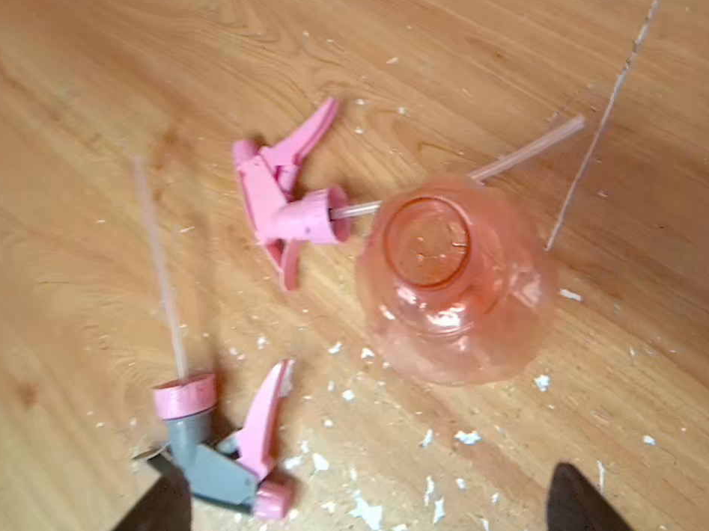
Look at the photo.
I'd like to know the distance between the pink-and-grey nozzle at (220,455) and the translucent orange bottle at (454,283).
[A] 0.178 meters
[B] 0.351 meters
A
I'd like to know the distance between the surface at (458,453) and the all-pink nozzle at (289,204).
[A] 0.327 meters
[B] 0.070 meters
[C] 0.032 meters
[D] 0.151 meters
D
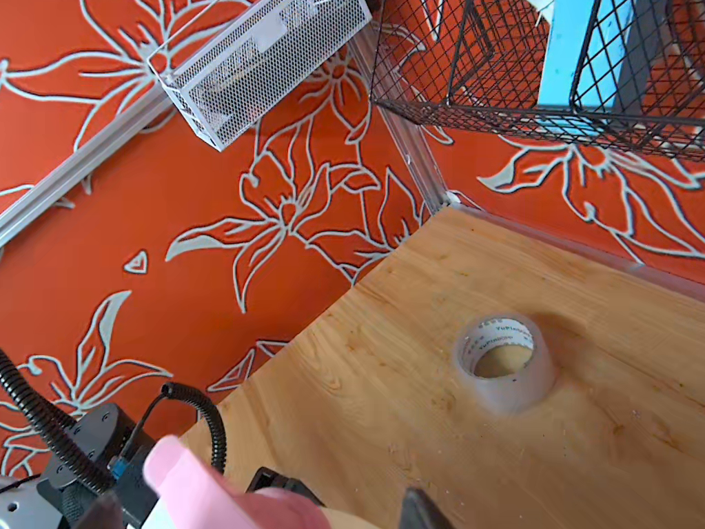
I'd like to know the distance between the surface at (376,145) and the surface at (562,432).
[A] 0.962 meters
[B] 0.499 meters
B
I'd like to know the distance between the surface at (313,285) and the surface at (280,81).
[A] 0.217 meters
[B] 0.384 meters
B
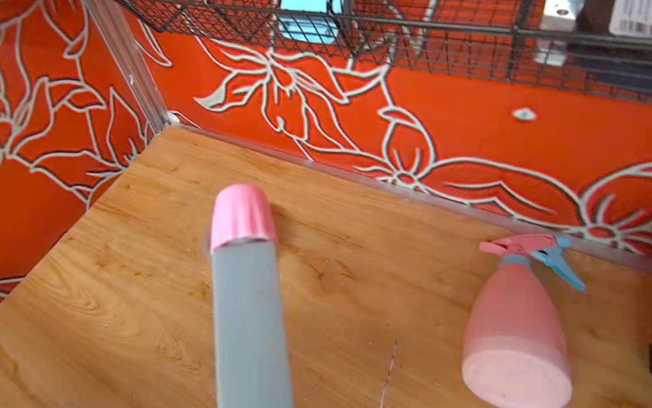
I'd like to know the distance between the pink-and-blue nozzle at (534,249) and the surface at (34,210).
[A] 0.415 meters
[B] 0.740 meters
B
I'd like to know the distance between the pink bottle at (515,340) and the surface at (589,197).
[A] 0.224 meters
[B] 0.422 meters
A
